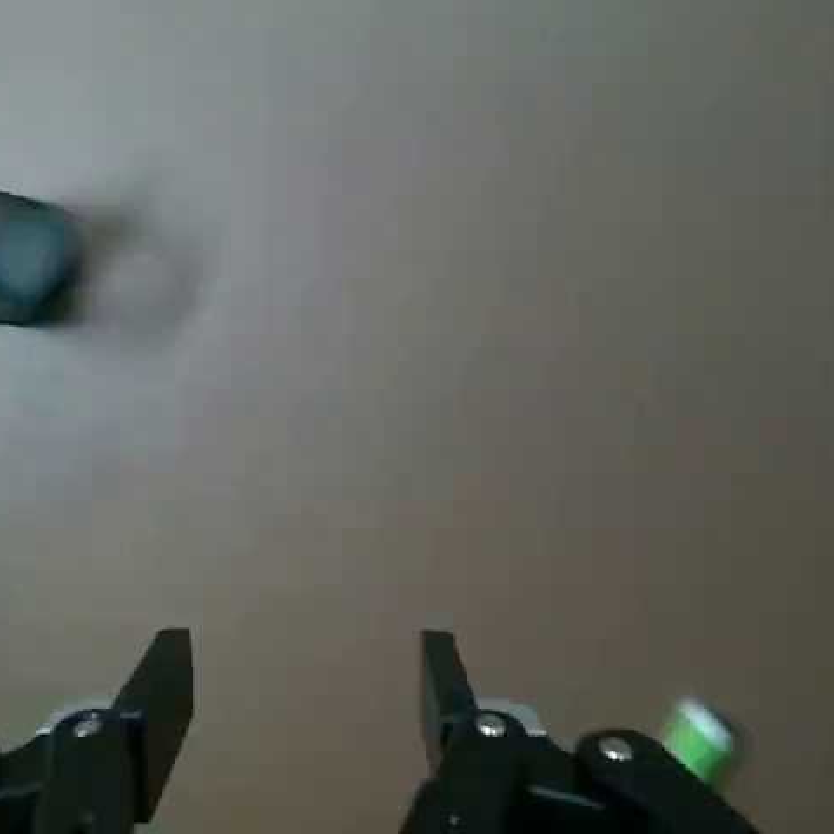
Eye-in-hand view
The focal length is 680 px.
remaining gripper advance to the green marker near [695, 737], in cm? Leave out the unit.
15.0
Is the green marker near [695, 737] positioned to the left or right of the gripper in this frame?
right
